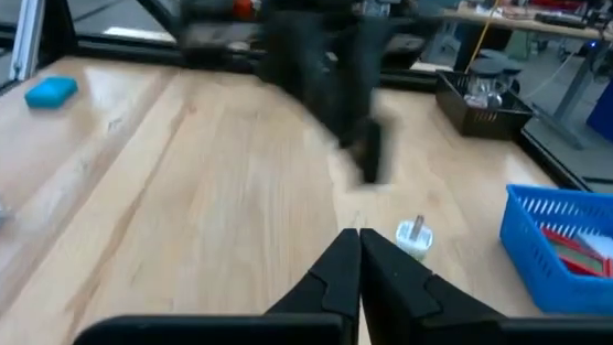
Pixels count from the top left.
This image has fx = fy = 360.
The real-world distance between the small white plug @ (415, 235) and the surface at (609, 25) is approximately 291 centimeters.
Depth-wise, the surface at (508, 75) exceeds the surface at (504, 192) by 10 centimeters.
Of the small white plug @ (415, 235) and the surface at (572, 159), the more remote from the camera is the surface at (572, 159).
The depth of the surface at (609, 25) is 225 centimeters.
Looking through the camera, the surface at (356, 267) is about 8 centimeters away.
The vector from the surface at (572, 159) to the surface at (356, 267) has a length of 293 centimeters.
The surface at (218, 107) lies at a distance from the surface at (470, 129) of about 37 centimeters.
